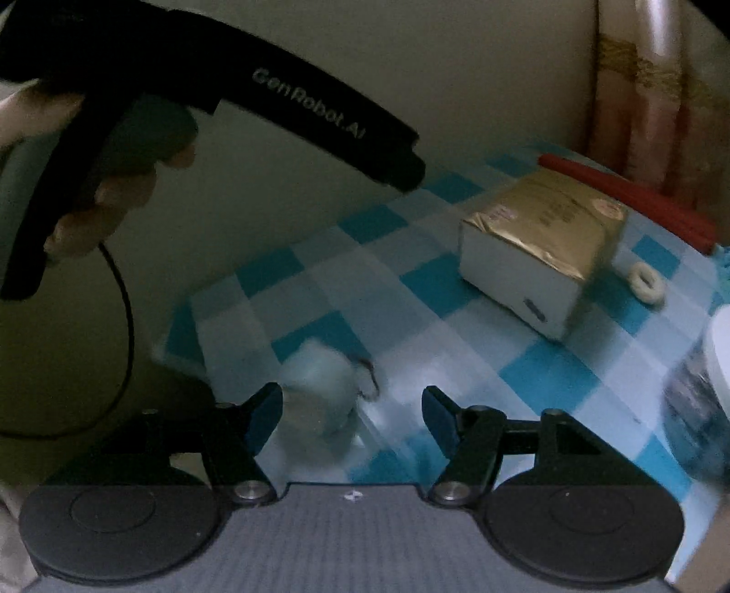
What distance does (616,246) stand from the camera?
0.206m

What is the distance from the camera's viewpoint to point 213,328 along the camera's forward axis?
10.05 inches

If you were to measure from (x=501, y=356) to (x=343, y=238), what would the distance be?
0.580 ft

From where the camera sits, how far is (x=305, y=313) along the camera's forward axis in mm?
253

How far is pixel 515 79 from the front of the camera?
32.2 cm

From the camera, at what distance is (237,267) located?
0.307m

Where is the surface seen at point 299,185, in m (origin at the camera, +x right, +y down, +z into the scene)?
(-0.051, -0.115, 0.289)

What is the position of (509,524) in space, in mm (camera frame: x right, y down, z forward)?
(27, 37, 47)

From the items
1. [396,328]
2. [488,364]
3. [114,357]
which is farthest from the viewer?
[114,357]

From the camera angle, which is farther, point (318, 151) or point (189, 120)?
point (318, 151)

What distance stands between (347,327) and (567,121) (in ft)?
1.733

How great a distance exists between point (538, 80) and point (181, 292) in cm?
51.9

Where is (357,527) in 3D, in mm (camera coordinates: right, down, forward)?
(0, 37, 51)

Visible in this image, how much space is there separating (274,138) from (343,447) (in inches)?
9.29

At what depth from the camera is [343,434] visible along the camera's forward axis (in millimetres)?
186

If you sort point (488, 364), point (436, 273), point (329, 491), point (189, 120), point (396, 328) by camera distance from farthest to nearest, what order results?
point (436, 273) → point (396, 328) → point (488, 364) → point (189, 120) → point (329, 491)

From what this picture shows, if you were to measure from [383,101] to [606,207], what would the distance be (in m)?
0.217

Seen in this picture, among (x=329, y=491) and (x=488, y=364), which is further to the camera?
(x=488, y=364)

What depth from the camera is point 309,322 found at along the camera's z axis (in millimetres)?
246

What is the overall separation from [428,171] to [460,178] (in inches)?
1.65

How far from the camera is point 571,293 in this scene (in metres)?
0.173

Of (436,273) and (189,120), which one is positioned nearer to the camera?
(189,120)

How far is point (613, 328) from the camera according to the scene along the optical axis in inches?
8.00
